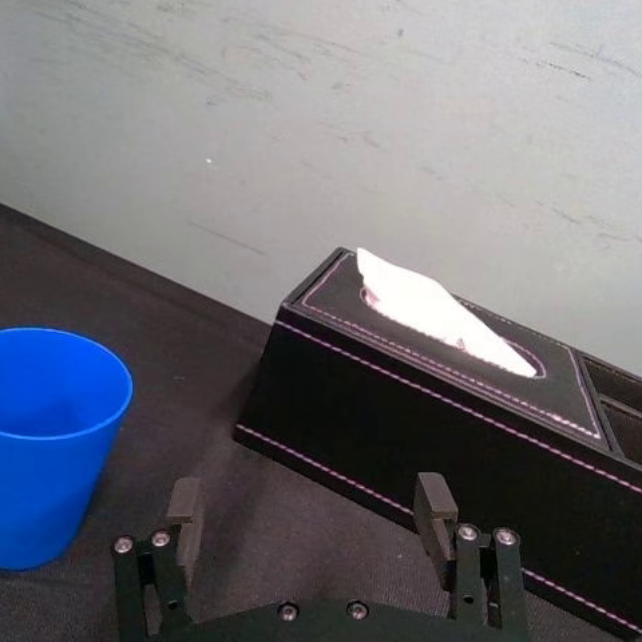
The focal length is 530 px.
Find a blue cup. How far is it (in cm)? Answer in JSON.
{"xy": [35, 443], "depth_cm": 16.6}
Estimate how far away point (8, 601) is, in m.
0.20
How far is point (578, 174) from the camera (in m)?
0.56
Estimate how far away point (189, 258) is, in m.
0.75
